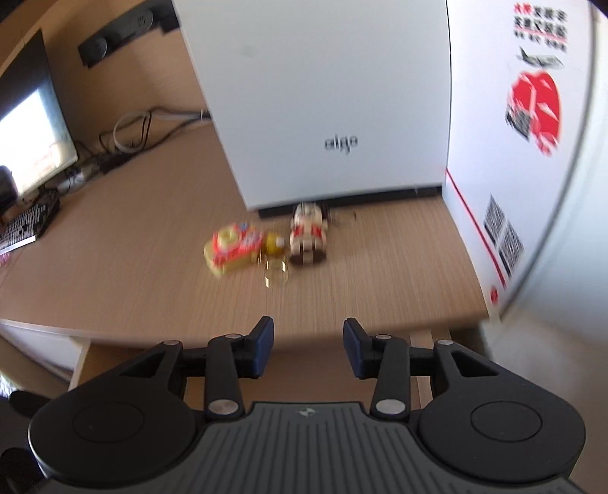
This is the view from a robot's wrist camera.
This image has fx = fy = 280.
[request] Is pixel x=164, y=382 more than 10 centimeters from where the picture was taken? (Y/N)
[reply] N
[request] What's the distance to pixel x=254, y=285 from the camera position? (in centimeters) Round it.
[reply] ~25 centimeters
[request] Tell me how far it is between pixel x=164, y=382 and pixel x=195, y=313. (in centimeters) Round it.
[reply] ~19 centimeters
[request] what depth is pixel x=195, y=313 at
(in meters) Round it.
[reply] ~0.24 meters
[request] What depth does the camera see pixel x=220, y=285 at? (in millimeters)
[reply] ~254 millimeters
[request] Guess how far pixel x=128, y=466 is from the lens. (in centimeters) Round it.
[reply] ~3 centimeters
